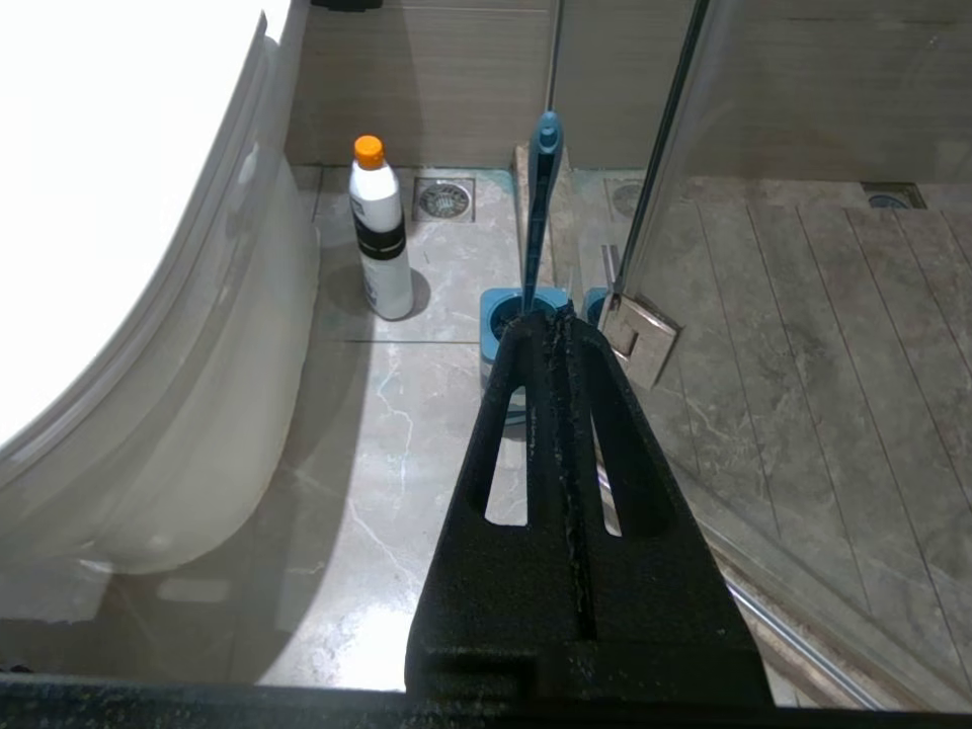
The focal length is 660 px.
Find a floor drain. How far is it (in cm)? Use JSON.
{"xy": [441, 198], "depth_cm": 108.4}
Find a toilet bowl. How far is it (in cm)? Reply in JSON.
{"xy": [77, 287], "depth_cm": 41.4}
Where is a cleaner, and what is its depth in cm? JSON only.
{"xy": [375, 185], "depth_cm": 75.6}
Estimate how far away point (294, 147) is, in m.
1.078
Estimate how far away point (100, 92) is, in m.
0.530
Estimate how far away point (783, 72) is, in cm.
34.5
